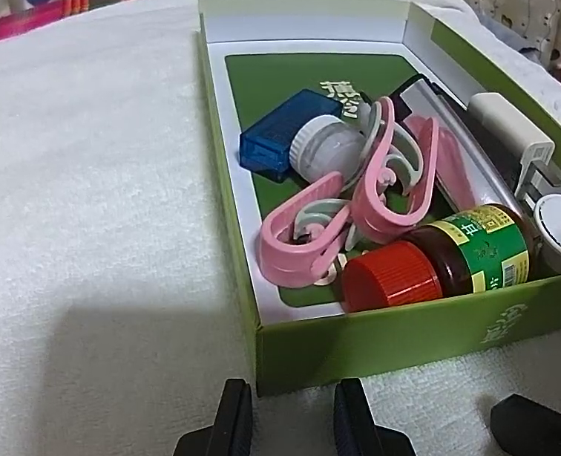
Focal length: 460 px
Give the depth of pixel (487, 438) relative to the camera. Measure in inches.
It's about 4.4in away.

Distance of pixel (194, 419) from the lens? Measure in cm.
11.6cm.

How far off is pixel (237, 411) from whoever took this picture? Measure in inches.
3.8in.

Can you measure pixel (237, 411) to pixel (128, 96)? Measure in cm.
20.0cm or so.

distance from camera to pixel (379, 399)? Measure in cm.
Maybe 12.1cm.

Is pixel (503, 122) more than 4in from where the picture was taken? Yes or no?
Yes

